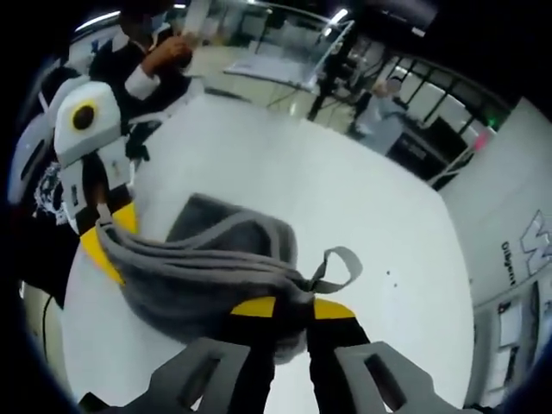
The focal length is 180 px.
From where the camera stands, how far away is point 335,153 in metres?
0.50

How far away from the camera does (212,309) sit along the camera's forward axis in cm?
10.8

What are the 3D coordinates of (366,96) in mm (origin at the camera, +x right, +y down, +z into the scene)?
(1283, -1948, 2314)

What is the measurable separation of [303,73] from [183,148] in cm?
45.8

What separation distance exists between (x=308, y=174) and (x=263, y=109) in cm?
30.4

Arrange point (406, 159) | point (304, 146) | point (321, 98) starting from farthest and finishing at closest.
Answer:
point (406, 159) → point (321, 98) → point (304, 146)

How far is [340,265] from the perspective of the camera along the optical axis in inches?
11.98

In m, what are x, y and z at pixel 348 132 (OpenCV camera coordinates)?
(0.909, -1.230, 2.401)

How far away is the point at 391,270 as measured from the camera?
33.6 centimetres

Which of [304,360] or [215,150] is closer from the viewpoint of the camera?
[304,360]

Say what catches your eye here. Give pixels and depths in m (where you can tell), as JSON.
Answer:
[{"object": "towel", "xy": [203, 267]}, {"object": "counter", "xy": [345, 207], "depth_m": 0.387}]

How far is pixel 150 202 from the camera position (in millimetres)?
248

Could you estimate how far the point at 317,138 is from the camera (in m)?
0.51

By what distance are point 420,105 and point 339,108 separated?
7.702 ft

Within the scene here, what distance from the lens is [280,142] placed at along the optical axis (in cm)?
43.8

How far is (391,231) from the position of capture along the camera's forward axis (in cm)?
40.1

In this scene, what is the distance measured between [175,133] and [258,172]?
0.24 meters

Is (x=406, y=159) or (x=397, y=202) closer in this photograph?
(x=397, y=202)
